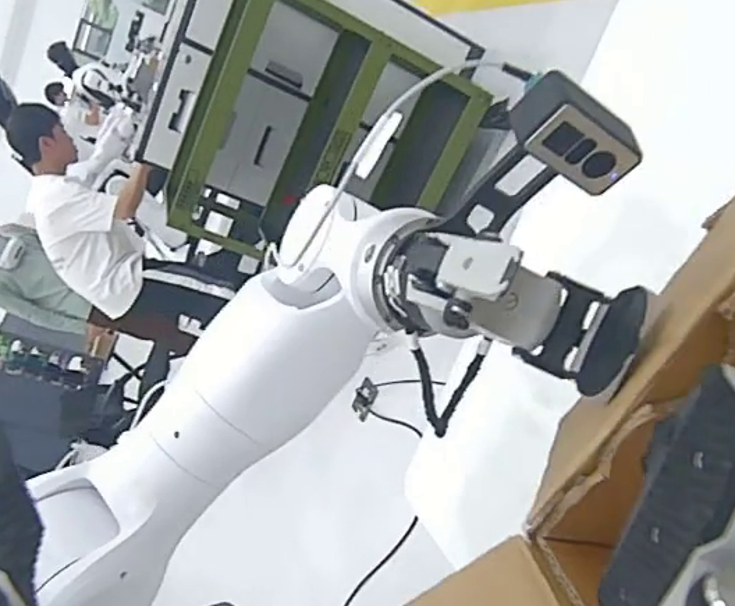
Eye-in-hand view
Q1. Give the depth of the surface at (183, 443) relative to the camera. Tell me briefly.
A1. The surface at (183, 443) lies at roughly 17 in from the camera.

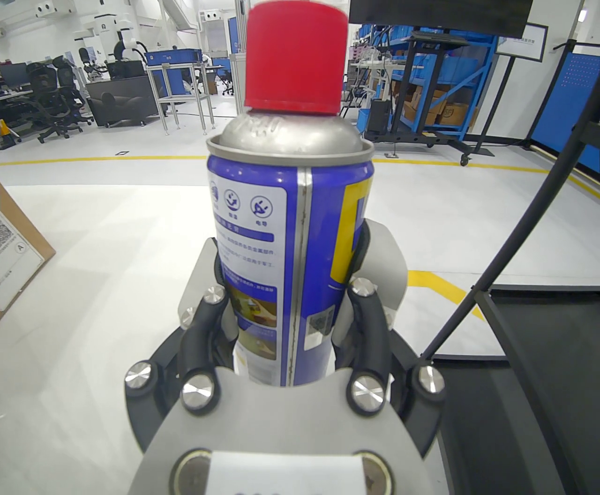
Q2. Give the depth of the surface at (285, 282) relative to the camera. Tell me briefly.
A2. The surface at (285, 282) lies at roughly 3 in from the camera.

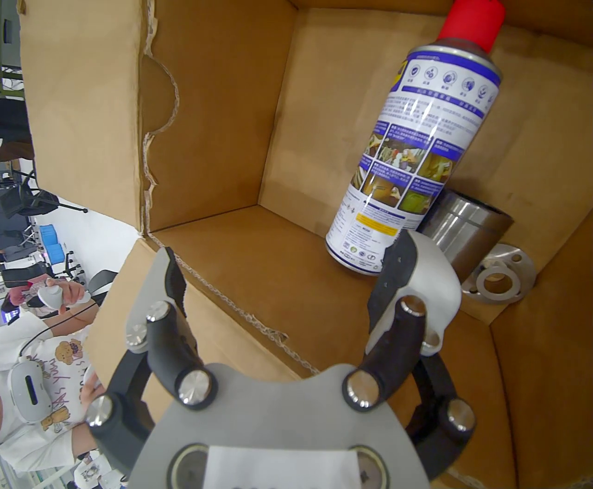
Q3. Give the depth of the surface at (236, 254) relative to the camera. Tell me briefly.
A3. The surface at (236, 254) lies at roughly 8 in from the camera.

